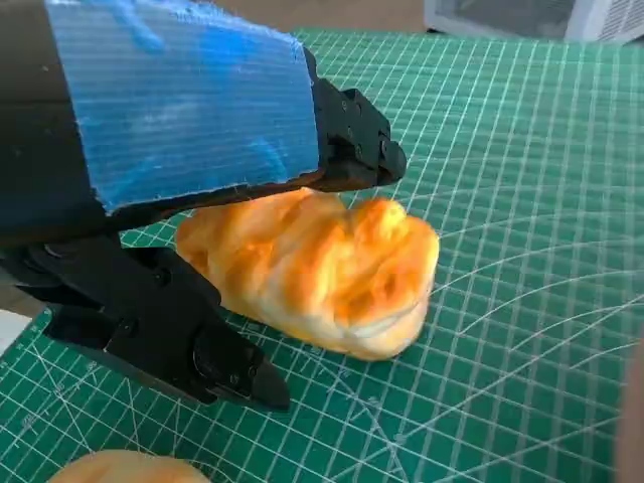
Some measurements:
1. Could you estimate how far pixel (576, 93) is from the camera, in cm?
23.0 cm
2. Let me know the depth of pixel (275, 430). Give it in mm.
150 mm
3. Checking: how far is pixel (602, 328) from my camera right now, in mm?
148 mm
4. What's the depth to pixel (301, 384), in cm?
15.9 cm
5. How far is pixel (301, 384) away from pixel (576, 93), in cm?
22.6 cm
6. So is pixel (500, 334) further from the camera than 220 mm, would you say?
no
